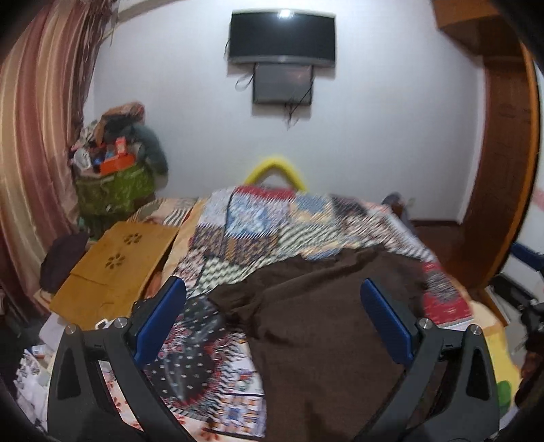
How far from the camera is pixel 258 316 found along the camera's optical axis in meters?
0.32

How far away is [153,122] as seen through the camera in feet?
4.33

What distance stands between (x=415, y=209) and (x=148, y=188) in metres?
2.39

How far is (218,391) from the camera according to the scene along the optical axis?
0.22 meters

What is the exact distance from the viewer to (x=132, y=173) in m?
1.20

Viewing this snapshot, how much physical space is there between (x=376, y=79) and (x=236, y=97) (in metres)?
1.06

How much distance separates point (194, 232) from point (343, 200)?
1.937 ft

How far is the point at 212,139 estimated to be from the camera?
55.81 inches

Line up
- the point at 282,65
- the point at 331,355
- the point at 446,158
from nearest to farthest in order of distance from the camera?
the point at 331,355 → the point at 282,65 → the point at 446,158

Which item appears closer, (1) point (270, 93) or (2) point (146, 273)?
(2) point (146, 273)

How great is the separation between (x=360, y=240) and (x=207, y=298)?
41.5cm

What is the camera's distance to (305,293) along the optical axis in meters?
0.38

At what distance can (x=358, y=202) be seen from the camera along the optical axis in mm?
838

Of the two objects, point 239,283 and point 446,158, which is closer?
point 239,283

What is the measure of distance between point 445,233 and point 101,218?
3172 millimetres

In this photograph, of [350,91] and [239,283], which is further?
[350,91]

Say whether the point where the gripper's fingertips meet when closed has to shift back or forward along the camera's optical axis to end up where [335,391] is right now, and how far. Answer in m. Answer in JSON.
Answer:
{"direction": "forward", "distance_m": 0.059}

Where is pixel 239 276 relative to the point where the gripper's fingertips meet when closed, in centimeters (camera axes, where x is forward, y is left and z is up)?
(41.3, 8.9, -11.8)

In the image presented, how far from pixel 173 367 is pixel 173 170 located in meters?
1.55

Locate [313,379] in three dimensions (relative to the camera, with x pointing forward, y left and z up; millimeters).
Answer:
(215, -54, -214)

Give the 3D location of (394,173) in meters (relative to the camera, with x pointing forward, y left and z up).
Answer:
(1.527, -1.029, 0.390)

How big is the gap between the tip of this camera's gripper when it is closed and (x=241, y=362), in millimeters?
235

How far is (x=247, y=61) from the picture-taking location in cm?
108.8

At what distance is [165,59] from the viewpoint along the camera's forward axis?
108.5 centimetres

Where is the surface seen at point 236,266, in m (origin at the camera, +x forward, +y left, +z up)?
(0.566, 0.101, -0.131)

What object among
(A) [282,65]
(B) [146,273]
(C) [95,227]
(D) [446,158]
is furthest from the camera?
(D) [446,158]

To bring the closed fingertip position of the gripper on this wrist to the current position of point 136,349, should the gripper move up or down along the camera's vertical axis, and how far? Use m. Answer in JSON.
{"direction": "down", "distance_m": 0.017}
